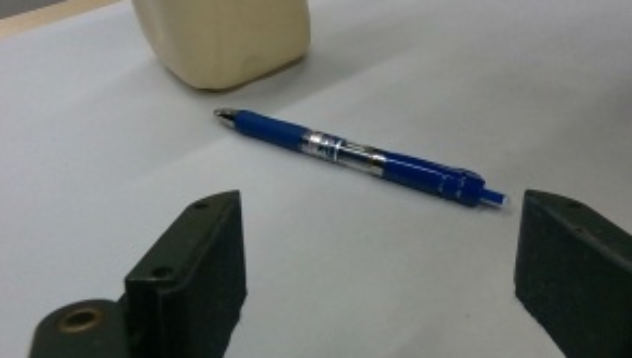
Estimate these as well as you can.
Q: Estimate the true distance between the spot at pixel x=441, y=277 and the spot at pixel x=423, y=186.
A) 88 mm
B) 44 mm
C) 62 mm
A: B
Q: distance from camera to the spot at pixel x=208, y=16?
A) 165 mm
B) 235 mm
A: B
Q: Using depth, how far is the spot at pixel x=208, y=16 from the spot at pixel x=5, y=44?
A) 373 mm
B) 196 mm
A: B
Q: The spot at pixel x=5, y=44: less than 200 mm from camera?
A) No
B) Yes
A: A
Q: From the camera's point of view, is the spot at pixel x=441, y=277 or the spot at pixel x=55, y=124 farther away?
A) the spot at pixel x=441, y=277
B) the spot at pixel x=55, y=124
A: B
Q: If I'm looking through this camera, how far away is the spot at pixel x=341, y=93?
A) 266 mm
B) 477 mm
A: A
Q: camera to the spot at pixel x=423, y=186 distance pls
A) 200 mm
B) 141 mm
A: A
Q: What depth would a depth sensor at the camera report for the spot at pixel x=449, y=251?
A) 180 mm
B) 255 mm
C) 127 mm
A: A
